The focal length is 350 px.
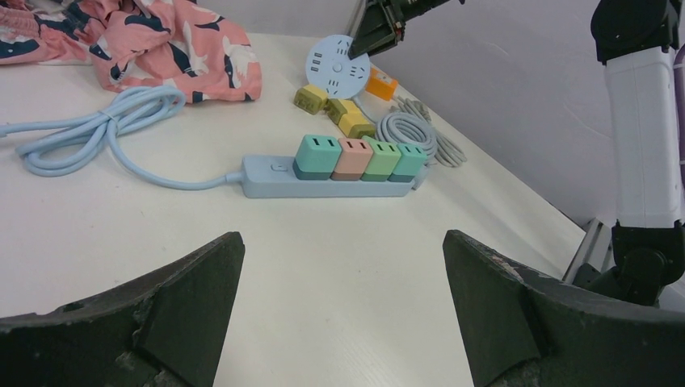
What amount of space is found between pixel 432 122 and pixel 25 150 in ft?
2.06

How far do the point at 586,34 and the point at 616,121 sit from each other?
330 mm

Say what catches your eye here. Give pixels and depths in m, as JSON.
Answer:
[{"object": "strip", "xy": [275, 176], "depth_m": 0.375}]

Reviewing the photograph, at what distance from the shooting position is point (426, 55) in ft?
2.70

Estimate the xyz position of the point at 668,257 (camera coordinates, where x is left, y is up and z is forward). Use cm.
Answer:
(-34.9, -6.8, 37.7)

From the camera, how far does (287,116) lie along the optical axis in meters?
0.52

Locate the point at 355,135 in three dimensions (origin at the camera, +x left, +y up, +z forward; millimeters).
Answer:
(-12, 89, 528)

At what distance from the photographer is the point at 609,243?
0.64m

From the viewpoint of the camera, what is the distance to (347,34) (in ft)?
3.03

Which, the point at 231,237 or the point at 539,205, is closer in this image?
the point at 231,237

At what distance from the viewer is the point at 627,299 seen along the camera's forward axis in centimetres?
40.5

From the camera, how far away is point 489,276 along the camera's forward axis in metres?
0.10

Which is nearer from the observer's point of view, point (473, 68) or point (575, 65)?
point (575, 65)

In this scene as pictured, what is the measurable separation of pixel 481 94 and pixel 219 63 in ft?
1.81

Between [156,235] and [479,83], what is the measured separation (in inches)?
27.82

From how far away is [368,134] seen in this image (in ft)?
1.75

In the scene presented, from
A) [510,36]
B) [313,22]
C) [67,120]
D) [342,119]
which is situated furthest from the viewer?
[313,22]

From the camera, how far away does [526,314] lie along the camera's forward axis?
0.266 feet
